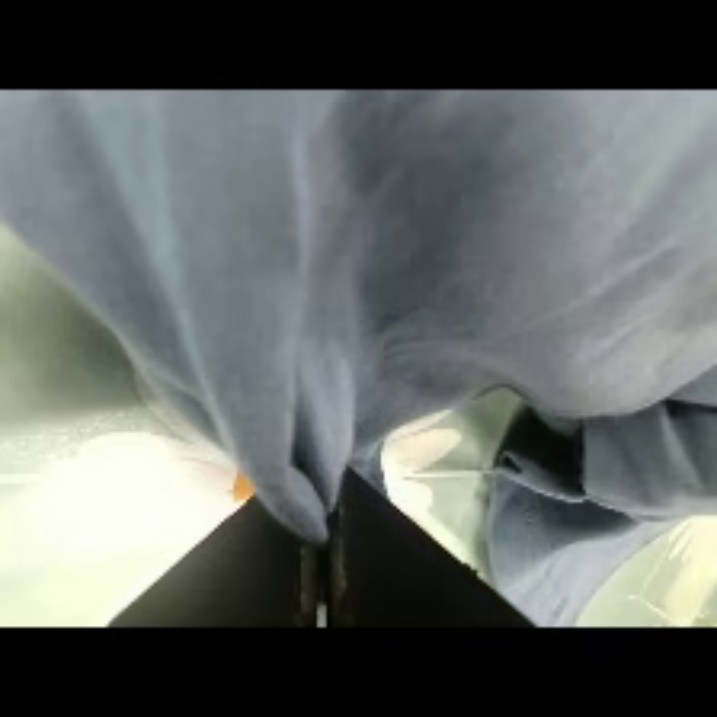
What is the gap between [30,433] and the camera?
145mm

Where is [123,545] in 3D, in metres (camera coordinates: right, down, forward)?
(-0.047, 0.039, 0.170)

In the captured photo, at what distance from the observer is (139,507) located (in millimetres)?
168

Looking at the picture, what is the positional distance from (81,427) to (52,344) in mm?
20

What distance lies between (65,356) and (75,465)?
0.025 meters

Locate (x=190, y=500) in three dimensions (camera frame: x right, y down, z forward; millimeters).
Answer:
(-33, 30, 175)

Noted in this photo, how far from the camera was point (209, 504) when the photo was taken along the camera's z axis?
17.9 centimetres

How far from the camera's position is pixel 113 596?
175mm

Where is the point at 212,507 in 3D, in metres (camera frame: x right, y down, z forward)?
(-0.028, 0.032, 0.180)

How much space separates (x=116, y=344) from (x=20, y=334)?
1.8 centimetres

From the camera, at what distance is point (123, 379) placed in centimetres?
15.0

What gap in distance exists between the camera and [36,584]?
161 mm

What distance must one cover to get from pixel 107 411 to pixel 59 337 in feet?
0.065

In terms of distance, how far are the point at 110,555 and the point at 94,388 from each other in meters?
0.043

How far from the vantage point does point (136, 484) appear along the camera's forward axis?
16.4 centimetres

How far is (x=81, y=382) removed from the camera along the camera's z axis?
5.70 inches

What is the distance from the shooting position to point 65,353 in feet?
0.460
